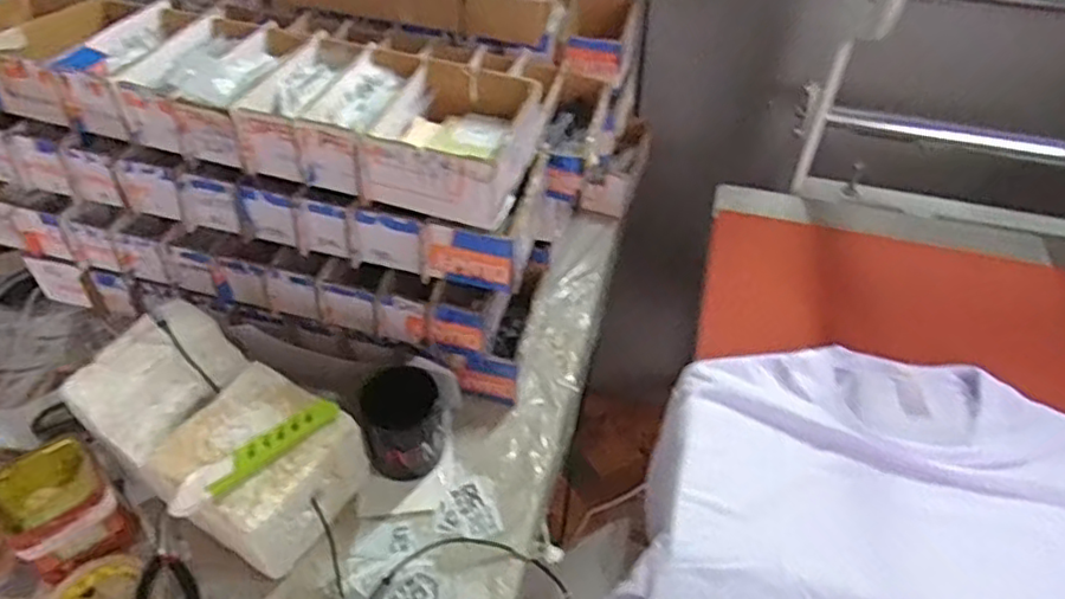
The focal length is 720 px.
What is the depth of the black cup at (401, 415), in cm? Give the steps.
Opposite edges: (401, 364), (401, 481)
True size ~ 12.1 cm
Apparent size = 481 - 364 = 117 px
Depth = focal length * true size / apparent size = 720 * 12.1 / 117 = 74.5 cm
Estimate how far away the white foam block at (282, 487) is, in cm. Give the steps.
Opposite edges: (316, 396), (202, 530)
True size ~ 17.1 cm
Apparent size = sqrt((316 - 202)**2 + (530 - 396)**2) = 176 px
Depth = focal length * true size / apparent size = 720 * 17.1 / 176 = 70.0 cm
